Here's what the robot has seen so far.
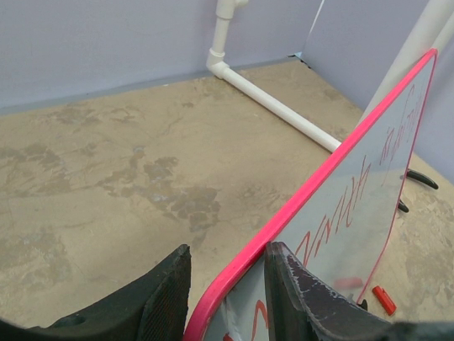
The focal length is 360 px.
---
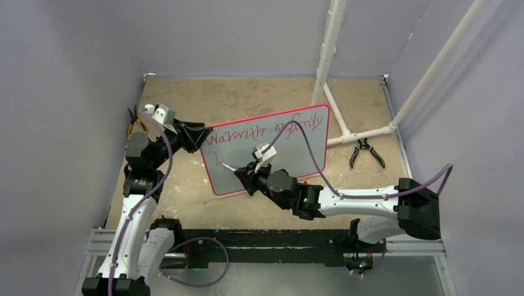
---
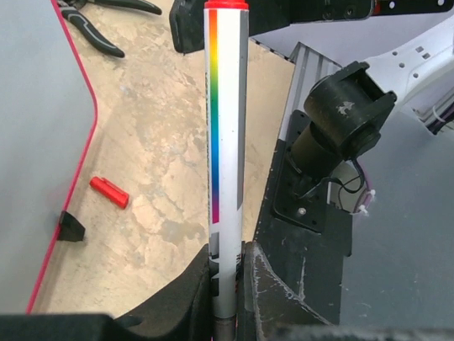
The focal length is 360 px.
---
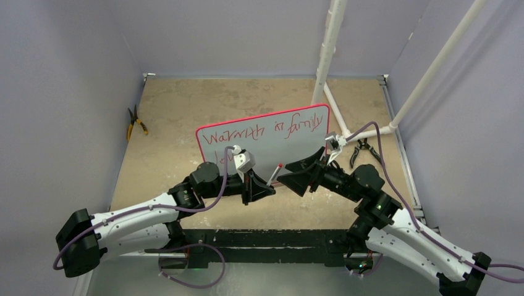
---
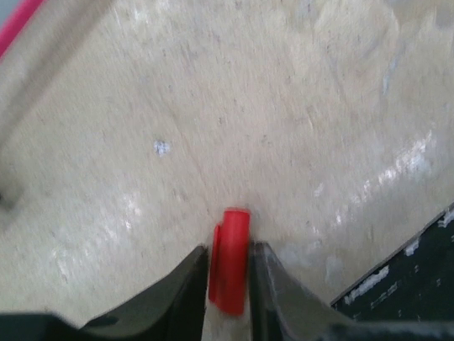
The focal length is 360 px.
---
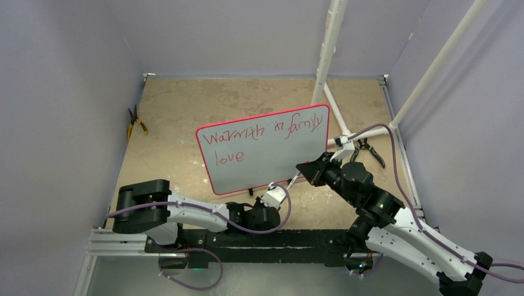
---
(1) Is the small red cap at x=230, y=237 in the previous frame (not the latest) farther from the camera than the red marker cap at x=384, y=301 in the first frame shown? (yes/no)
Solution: no
